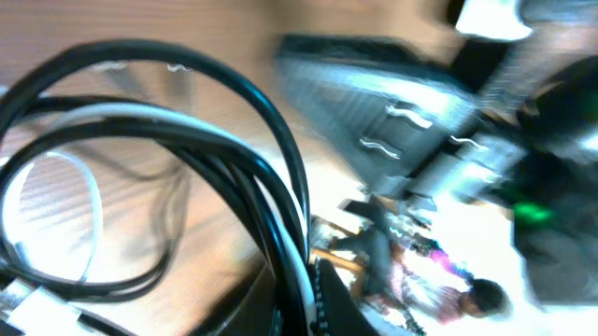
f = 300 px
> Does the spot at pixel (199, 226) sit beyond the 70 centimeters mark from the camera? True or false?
False.
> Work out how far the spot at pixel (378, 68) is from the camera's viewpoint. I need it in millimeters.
That's 134 millimeters.
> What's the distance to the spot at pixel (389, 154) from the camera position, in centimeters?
Roughly 15 centimeters from the viewpoint.
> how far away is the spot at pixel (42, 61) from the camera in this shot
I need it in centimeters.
It's 19 centimeters away.
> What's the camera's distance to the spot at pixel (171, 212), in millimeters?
That's 306 millimeters.
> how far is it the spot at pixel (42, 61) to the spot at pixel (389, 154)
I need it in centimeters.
It comes to 22 centimeters.
